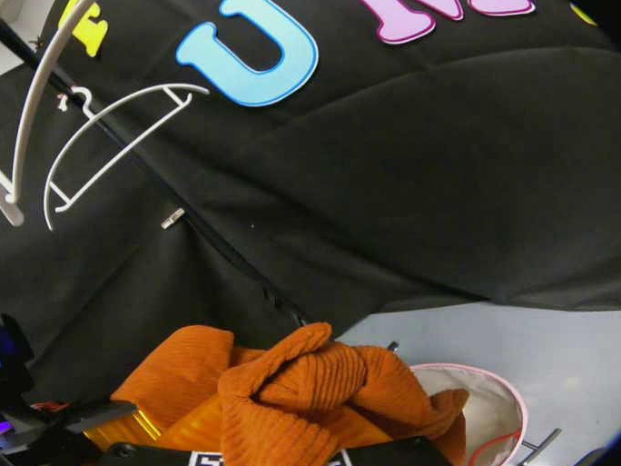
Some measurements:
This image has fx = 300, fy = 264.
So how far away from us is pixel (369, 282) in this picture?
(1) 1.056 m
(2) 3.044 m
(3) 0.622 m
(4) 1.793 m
(1) 1.056 m
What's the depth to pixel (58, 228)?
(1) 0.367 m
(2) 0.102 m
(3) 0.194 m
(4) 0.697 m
(4) 0.697 m
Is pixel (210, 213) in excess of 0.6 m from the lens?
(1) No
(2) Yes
(2) Yes
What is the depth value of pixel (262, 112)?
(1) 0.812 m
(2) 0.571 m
(2) 0.571 m
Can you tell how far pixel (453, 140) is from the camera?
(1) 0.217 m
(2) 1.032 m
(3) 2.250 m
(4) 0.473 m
(4) 0.473 m
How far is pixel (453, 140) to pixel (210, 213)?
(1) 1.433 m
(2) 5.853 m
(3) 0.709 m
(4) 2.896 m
(3) 0.709 m
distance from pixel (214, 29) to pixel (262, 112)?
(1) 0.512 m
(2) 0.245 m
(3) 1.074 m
(2) 0.245 m
